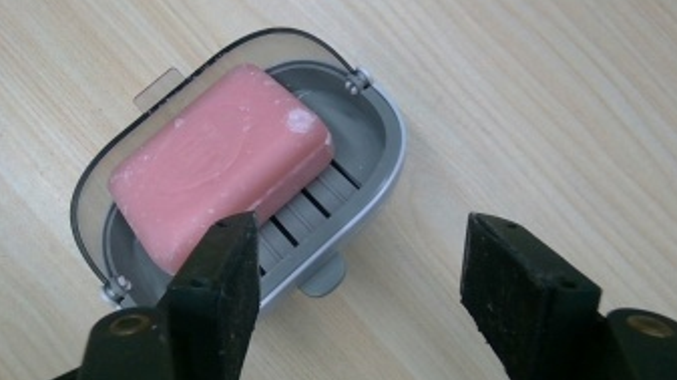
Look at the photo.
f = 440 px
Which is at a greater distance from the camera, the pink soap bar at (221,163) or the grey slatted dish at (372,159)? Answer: the grey slatted dish
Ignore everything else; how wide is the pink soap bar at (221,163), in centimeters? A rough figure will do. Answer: roughly 5 centimeters
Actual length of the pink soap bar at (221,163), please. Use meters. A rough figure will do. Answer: roughly 0.08 meters
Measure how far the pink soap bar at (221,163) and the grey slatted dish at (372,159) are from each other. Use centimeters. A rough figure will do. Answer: roughly 6 centimeters
